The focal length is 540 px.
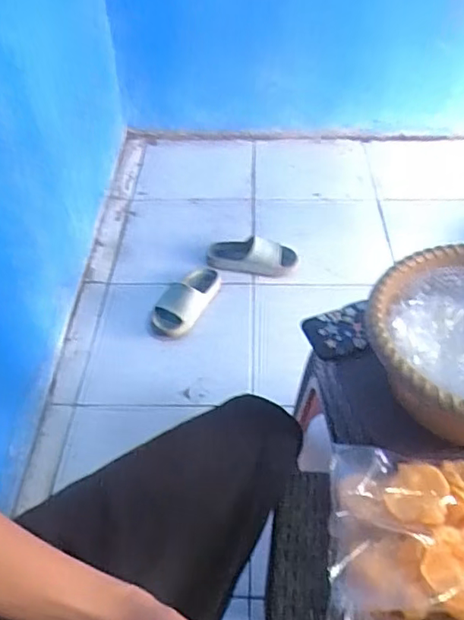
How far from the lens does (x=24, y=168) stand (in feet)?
3.624

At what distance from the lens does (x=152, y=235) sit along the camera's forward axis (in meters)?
1.725

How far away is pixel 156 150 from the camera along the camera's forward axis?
2007 mm

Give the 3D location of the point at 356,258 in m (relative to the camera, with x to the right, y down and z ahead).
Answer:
(0.411, -0.169, 1.778)

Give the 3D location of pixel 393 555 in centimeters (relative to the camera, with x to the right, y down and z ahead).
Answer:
(16.2, 24.5, 53.1)

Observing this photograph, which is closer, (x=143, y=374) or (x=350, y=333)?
(x=350, y=333)

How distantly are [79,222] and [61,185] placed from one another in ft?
0.630

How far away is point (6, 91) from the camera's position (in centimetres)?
103.8

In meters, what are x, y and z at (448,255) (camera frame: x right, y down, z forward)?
(0.283, -0.071, 0.703)

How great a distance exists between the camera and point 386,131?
2.070 m

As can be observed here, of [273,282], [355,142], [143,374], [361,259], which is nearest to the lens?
[143,374]

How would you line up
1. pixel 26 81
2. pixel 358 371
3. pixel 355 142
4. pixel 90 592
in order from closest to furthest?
pixel 90 592
pixel 358 371
pixel 26 81
pixel 355 142

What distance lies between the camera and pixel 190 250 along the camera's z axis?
1.653 meters

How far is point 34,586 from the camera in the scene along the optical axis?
39.6 cm

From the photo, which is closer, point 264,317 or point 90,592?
point 90,592

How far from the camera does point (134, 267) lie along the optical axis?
160.9cm

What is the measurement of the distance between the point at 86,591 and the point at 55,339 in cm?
102.6

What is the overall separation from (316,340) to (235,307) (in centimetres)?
72.5

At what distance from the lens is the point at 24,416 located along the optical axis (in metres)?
1.176

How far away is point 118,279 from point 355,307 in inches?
36.56

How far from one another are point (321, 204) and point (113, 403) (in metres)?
0.950

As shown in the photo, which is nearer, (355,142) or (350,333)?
(350,333)

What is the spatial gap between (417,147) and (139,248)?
1100mm
